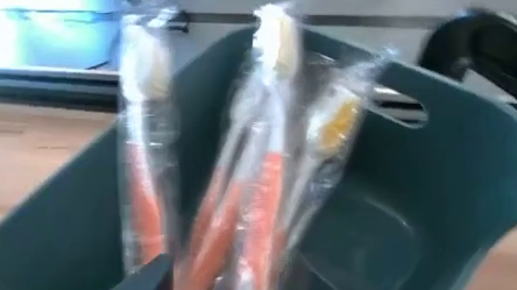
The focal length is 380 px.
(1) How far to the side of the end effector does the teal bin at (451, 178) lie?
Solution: Something like 0.090 m right.
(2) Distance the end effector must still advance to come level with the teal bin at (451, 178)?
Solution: Roughly 0.050 m ahead of the tips.
